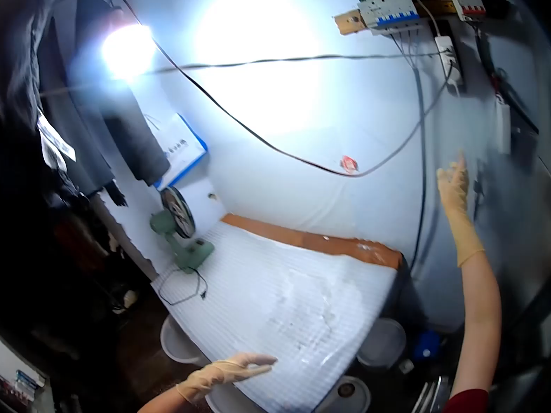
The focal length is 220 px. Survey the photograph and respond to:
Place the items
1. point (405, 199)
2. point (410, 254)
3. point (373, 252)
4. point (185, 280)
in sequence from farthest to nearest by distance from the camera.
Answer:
point (185, 280) → point (373, 252) → point (410, 254) → point (405, 199)

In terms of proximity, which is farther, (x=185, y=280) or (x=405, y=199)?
(x=185, y=280)

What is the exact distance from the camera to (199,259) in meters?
1.229

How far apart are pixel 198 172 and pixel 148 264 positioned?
713mm

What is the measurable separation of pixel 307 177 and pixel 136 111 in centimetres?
72.1

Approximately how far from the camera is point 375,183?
677 millimetres

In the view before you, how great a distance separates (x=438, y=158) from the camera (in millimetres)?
493

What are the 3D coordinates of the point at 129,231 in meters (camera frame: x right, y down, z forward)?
(-0.892, 0.163, 1.107)

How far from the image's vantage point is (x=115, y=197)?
73.6 cm

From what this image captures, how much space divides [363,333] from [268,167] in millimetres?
846

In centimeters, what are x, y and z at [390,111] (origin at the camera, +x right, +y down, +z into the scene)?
(31.1, -24.6, 47.5)

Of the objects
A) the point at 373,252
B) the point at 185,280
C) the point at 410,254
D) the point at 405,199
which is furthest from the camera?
the point at 185,280

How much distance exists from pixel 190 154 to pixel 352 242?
1.001 meters

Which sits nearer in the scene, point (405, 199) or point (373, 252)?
point (405, 199)

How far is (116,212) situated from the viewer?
103.6 centimetres

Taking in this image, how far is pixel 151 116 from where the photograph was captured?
1.078m

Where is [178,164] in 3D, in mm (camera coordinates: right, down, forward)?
(-590, -257, 1204)

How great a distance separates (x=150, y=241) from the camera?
3.832 feet

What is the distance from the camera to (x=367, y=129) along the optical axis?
0.575 m

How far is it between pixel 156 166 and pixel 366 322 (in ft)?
2.989

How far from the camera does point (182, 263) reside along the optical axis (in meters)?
1.228

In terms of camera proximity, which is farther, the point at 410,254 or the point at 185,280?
the point at 185,280

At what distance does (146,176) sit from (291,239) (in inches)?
33.38
